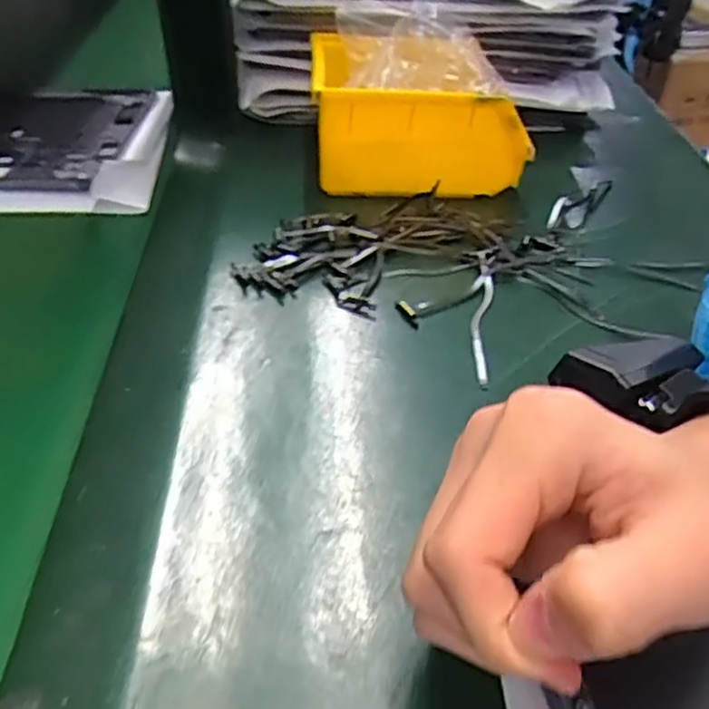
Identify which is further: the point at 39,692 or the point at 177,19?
the point at 177,19

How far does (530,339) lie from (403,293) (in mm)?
74

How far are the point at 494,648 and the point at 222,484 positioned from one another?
13.8 centimetres

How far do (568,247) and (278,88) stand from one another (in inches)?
9.46

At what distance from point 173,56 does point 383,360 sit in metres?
0.279

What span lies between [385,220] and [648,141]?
0.787 feet

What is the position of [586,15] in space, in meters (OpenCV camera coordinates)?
(0.168, -0.246, 0.525)

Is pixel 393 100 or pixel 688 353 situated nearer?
pixel 688 353

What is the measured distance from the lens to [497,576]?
0.184 m

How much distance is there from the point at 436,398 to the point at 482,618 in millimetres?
156

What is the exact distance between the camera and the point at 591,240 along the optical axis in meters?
0.446

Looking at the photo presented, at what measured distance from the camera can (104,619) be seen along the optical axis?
0.237m

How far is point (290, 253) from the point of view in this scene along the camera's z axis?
408 mm

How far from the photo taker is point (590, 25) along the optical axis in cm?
53.2

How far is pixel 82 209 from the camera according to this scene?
0.456 m

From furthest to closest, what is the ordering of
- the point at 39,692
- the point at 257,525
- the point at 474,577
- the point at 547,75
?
the point at 547,75, the point at 257,525, the point at 39,692, the point at 474,577

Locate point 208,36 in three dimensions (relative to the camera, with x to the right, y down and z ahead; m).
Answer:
(-0.098, -0.212, 0.482)

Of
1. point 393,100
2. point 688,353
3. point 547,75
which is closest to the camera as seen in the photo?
point 688,353

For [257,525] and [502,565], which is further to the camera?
[257,525]

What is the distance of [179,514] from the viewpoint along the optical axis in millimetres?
273

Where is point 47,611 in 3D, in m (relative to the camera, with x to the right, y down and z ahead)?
(-0.102, 0.085, 0.240)

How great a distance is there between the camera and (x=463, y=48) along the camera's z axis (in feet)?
1.576

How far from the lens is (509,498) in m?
0.188
